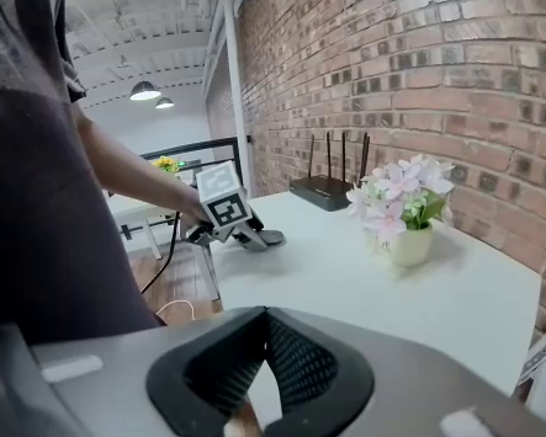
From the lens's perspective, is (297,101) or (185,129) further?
(185,129)

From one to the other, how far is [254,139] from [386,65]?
1500 mm

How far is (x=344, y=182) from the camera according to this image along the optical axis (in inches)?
25.76

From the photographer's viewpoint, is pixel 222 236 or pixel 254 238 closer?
pixel 222 236

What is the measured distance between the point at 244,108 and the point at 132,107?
13.038ft

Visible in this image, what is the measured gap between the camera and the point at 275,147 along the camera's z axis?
4.524 feet

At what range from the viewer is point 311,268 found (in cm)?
34.3

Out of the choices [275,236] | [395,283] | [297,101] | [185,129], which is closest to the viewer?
[395,283]

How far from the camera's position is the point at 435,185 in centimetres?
23.3

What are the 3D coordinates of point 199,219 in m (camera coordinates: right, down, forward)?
(-0.135, 0.002, 0.325)

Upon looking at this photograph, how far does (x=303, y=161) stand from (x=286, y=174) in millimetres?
265

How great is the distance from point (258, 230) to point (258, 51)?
1563mm

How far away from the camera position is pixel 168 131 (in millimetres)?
4173

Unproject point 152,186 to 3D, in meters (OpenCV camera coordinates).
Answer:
(-0.201, -0.053, 0.274)

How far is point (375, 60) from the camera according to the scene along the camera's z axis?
461 mm

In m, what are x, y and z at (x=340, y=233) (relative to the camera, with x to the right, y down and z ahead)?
(0.166, 0.036, 0.442)

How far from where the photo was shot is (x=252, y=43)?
4.058ft

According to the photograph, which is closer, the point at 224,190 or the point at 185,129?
the point at 224,190

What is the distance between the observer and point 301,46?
751 millimetres

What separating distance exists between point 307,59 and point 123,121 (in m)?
5.100

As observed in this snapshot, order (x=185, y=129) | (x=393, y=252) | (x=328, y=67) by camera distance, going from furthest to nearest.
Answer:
(x=185, y=129) → (x=328, y=67) → (x=393, y=252)

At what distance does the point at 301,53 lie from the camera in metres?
0.773

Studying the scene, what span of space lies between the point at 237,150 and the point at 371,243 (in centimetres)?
177.0
